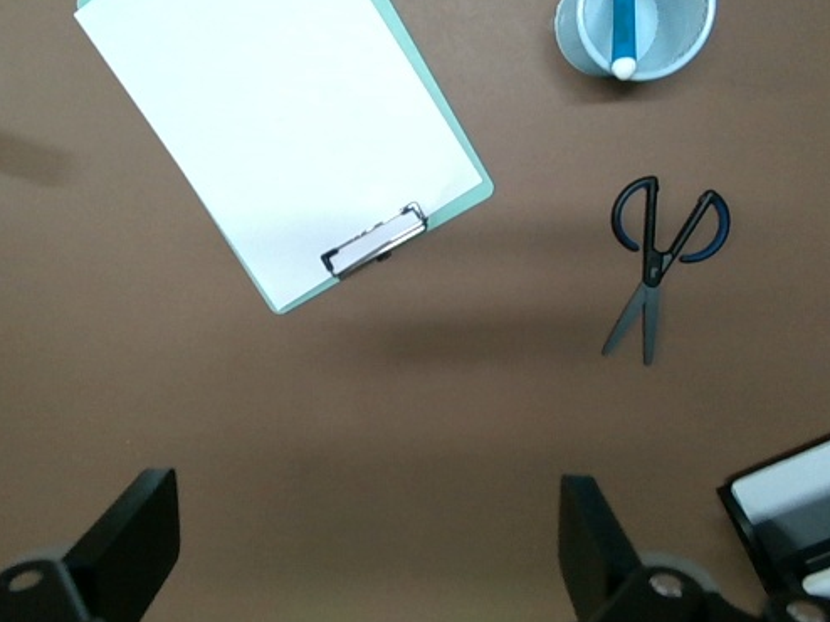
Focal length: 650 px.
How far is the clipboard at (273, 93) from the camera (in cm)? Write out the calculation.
Physical size ≈ 22.2 cm
Opposite edges: (172, 155), (399, 18)
Apparent size = √((399 - 172)² + (155 - 18)²) = 265 px
Depth = focal length · physical size / apparent size = 650 · 22.2 / 265 = 54.5 cm
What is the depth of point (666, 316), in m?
0.564
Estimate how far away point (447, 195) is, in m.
0.547
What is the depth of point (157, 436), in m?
0.609
